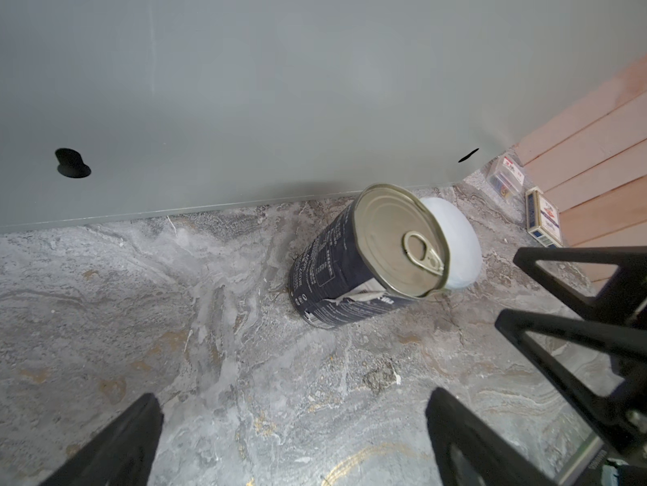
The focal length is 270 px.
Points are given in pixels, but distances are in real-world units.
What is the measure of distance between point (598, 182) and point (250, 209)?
0.669 m

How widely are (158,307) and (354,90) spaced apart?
0.192 meters

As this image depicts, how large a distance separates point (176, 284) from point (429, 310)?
0.858 feet

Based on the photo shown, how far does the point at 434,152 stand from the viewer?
0.999 feet

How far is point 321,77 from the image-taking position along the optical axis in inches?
6.04

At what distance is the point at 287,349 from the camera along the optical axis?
0.221 m

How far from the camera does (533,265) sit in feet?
0.843

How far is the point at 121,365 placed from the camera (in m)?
0.163

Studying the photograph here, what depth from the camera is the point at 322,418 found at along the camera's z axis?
0.704 ft

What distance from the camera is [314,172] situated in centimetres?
24.4

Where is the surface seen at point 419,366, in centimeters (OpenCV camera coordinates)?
(9.4, 11.5, 28.1)

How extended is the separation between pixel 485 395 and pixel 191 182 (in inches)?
13.84

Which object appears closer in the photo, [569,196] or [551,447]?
[551,447]

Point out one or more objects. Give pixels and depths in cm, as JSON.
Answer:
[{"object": "dark navy can", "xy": [349, 269], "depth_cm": 16.4}]

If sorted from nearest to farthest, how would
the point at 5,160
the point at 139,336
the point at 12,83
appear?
the point at 12,83, the point at 5,160, the point at 139,336

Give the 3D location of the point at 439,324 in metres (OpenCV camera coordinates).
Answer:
(0.126, 0.085, 0.317)

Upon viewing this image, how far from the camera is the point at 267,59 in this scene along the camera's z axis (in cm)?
13.0

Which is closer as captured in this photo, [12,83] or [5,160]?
[12,83]
